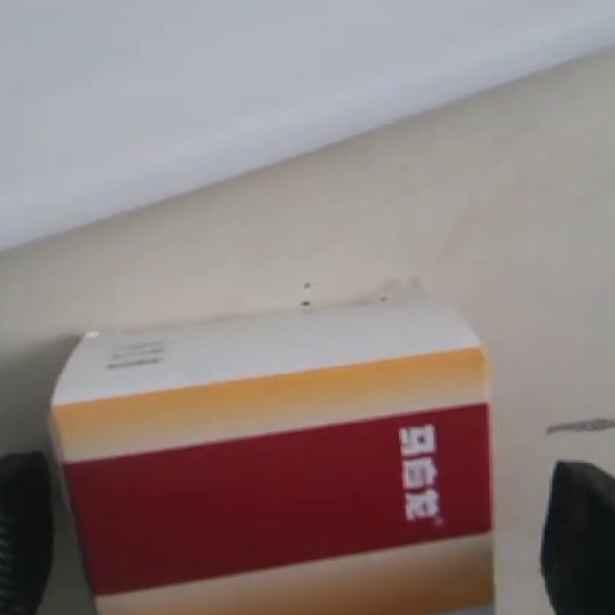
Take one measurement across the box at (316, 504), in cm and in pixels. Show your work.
Physical size ≈ 5.7 cm
Endpoints: (73, 511), (489, 500)
Size in the image = √((489 - 73)² + (511 - 500)²) = 416 px
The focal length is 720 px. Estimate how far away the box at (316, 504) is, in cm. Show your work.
Depth = focal length × physical size / size in the image = 720 × 5.7 / 416 = 9.9 cm
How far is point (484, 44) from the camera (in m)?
0.111
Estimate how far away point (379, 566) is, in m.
0.103
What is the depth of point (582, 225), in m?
0.126
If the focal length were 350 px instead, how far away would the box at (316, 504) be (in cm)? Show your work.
Depth = focal length × physical size / size in the image = 350 × 5.7 / 416 = 4.8 cm
